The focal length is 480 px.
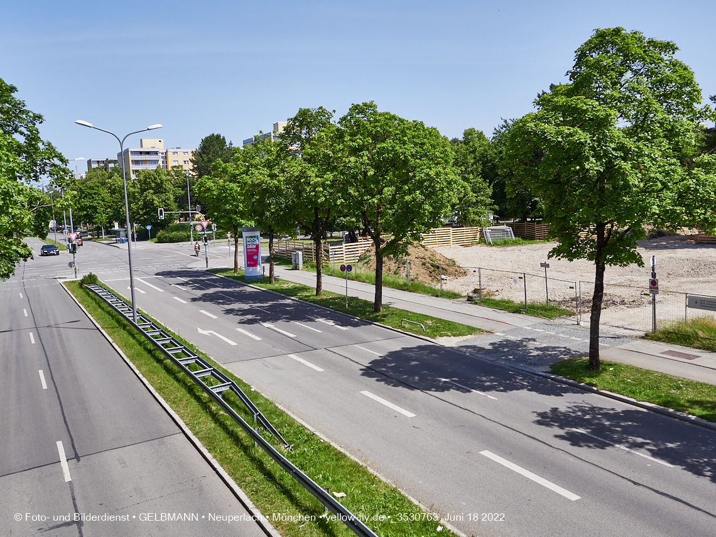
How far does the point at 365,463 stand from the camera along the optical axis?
10.0 meters

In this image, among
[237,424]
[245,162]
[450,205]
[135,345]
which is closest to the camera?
[237,424]

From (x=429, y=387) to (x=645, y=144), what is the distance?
9101mm

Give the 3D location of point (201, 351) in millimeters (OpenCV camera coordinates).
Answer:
(-5955, 3151, 18406)

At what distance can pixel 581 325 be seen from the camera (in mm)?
21203

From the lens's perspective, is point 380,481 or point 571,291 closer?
point 380,481

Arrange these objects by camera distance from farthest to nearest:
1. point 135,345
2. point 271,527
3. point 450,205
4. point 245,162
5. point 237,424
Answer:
point 245,162
point 450,205
point 135,345
point 237,424
point 271,527

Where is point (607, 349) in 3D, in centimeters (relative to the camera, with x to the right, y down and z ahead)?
(914, 297, 1778)

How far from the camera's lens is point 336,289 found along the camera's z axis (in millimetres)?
31516

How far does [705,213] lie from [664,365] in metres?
5.63

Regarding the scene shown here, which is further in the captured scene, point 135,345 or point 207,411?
point 135,345

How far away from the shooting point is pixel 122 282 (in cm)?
3688

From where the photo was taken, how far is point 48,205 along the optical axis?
731 inches

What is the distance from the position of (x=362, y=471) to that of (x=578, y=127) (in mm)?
10758

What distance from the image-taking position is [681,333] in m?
18.1

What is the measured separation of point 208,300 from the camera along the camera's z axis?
1143 inches

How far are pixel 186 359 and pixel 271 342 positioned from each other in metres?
4.66

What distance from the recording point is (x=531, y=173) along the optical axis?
49.4ft

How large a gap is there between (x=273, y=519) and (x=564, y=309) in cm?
1967

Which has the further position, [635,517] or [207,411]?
[207,411]

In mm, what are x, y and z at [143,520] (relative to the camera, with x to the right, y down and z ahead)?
(-3678, 4329, 8305)

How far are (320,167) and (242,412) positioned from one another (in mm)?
16616

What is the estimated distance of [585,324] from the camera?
21.4 m
